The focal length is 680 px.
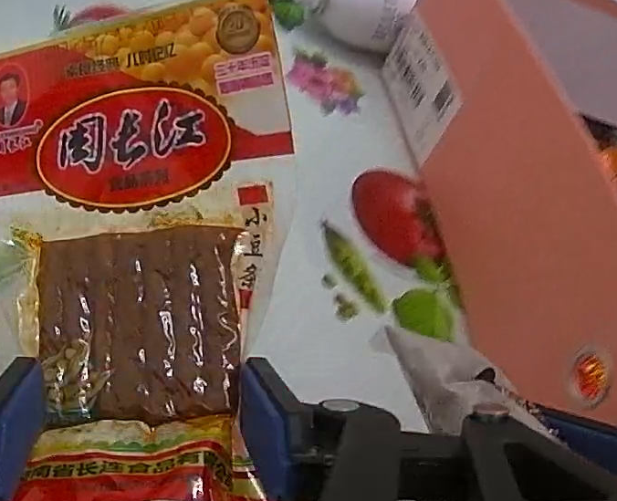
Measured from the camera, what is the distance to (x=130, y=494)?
0.145m

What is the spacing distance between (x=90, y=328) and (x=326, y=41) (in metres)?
0.355

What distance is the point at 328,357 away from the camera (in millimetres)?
315

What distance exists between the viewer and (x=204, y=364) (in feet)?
0.520

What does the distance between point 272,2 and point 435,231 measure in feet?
0.677

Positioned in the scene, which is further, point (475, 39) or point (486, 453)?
point (475, 39)

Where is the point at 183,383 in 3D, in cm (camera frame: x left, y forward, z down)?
(2.9, 15.6, 3.1)

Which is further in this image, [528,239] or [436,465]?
[528,239]

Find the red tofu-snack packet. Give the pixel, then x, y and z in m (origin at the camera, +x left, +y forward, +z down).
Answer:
(138, 227), at (0.043, 0.171, -0.006)

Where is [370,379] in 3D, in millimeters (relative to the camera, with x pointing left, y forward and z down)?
(-30, 317, 60)

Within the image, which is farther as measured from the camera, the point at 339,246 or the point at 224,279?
the point at 339,246

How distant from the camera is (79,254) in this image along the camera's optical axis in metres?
0.167

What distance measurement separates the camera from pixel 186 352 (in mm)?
159

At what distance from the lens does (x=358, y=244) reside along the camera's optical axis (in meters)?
0.366

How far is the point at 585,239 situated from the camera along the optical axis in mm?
284

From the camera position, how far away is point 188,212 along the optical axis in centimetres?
17.1

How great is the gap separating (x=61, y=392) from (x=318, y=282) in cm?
19.7
